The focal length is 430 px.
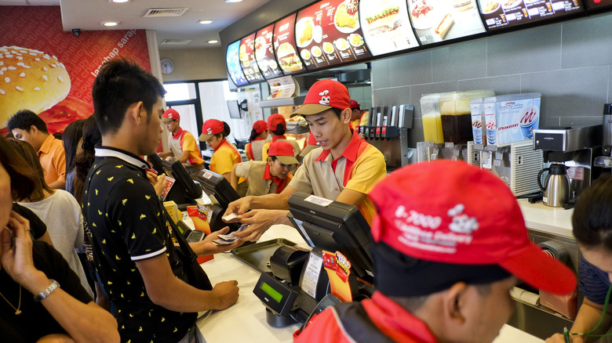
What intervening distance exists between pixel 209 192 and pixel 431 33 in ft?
7.32

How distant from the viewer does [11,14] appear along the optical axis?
21.0 ft

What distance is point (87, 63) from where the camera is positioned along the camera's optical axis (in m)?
7.10

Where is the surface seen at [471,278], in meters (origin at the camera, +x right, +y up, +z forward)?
(0.22, -0.14, 0.58)

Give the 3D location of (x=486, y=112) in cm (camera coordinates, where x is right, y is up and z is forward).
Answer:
(125, 41, 298)

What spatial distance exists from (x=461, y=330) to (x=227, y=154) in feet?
14.3

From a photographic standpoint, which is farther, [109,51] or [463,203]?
[109,51]

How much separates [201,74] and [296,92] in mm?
4842

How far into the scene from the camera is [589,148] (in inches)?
107

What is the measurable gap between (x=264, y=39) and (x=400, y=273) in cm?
601

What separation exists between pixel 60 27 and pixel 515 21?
669 cm

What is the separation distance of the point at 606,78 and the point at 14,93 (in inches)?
291

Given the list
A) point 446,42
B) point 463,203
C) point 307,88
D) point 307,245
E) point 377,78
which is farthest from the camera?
point 307,88

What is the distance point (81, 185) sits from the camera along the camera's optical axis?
8.27 feet

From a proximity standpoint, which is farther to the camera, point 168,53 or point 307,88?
point 168,53

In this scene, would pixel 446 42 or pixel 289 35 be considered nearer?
pixel 446 42

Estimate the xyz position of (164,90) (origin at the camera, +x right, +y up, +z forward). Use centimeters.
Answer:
(-54, 31, 163)

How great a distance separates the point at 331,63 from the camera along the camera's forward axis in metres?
4.95

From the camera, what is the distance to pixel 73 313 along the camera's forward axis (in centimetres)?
114

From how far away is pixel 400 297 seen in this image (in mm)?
631

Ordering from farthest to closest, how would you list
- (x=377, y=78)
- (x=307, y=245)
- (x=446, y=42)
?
(x=377, y=78) → (x=446, y=42) → (x=307, y=245)

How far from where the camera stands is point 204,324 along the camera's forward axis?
165 centimetres

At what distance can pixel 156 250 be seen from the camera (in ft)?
4.42
